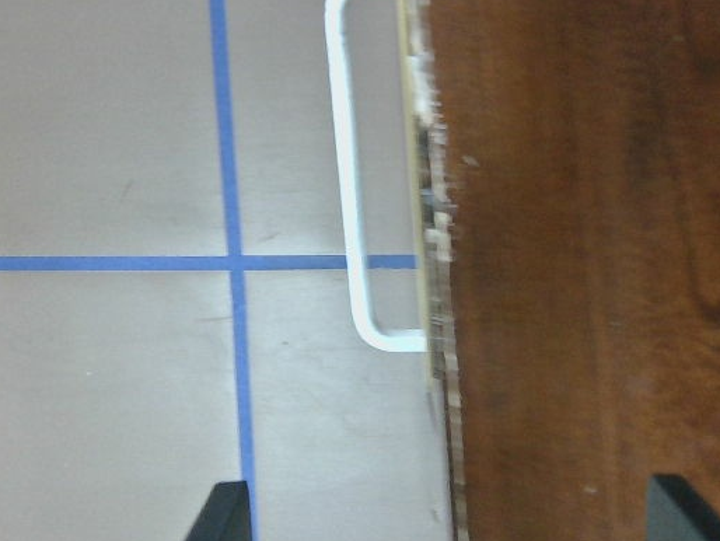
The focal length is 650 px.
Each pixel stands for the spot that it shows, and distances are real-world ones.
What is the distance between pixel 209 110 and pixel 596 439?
32.0 centimetres

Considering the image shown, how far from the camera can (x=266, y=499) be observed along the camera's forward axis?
495mm

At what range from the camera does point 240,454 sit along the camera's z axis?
1.603ft

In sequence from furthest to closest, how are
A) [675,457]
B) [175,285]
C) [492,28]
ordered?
[175,285], [675,457], [492,28]

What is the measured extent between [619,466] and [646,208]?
0.102m

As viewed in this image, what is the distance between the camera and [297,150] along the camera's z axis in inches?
17.39

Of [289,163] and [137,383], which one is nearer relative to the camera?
[289,163]

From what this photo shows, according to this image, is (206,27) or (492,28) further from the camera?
(206,27)

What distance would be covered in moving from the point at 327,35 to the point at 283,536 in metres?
0.365

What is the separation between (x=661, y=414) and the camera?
24.7 cm

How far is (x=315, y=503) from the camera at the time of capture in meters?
0.495

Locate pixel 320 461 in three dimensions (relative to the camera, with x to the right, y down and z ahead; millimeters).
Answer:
(-29, 142, 488)

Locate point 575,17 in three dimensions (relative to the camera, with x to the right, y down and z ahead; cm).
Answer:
(7.4, -8.7, 21.9)

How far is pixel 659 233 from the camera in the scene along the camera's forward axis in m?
0.233

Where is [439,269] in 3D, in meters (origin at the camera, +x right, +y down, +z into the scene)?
(0.029, 0.000, 0.238)

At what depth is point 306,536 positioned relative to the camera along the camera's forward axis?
50.1 centimetres

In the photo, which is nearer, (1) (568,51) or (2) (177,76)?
(1) (568,51)

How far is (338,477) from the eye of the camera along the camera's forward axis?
1.607 feet

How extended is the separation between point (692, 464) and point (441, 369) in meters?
0.107

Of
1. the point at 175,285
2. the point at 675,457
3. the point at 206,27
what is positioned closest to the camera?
the point at 675,457

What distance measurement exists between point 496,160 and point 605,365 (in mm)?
89

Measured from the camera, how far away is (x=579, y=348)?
0.243 metres

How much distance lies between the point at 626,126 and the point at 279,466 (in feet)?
1.192
